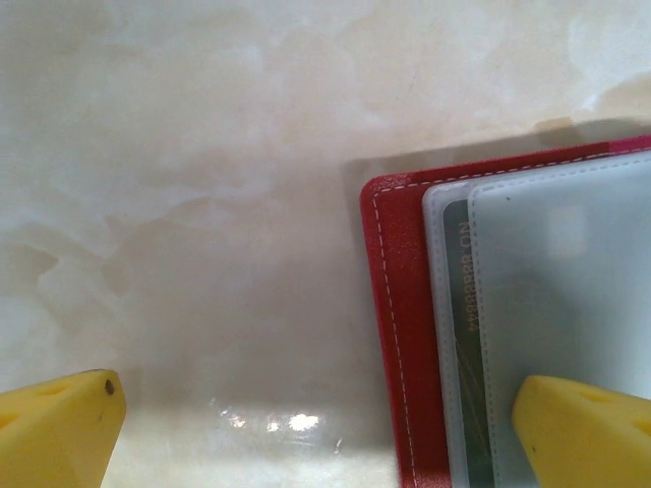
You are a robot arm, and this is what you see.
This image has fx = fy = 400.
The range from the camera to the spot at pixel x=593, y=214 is 9 centimetres.
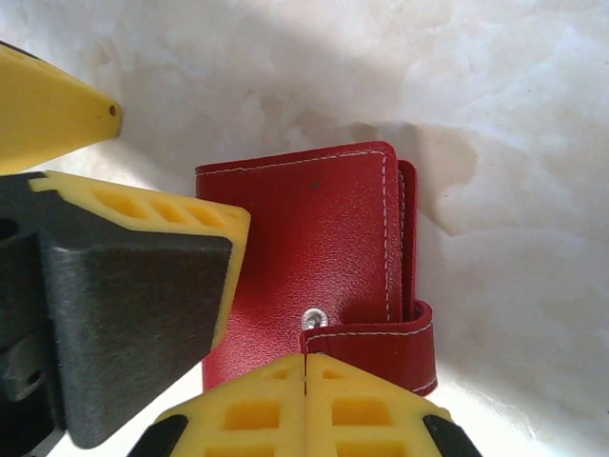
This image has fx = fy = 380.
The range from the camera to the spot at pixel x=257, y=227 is 12 centimetres.
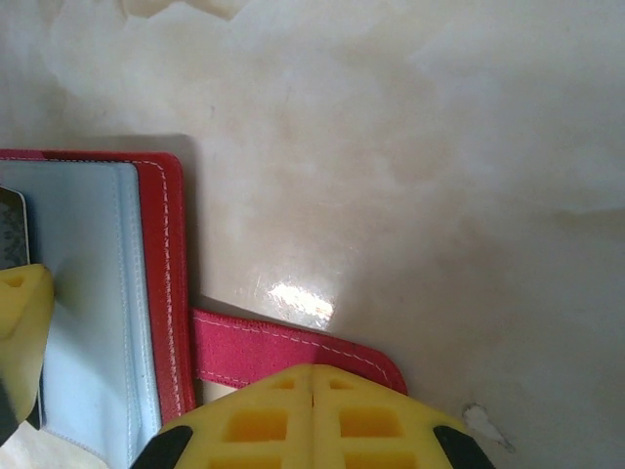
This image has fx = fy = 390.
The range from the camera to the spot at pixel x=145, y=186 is 10 centimetres.
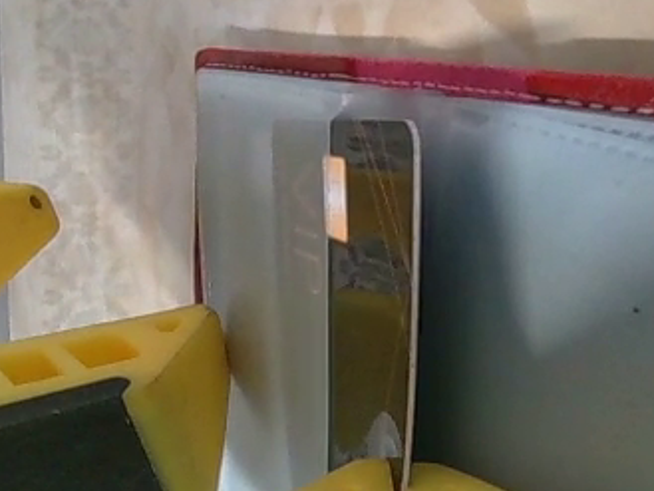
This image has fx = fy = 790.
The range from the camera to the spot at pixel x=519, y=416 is 9 centimetres.
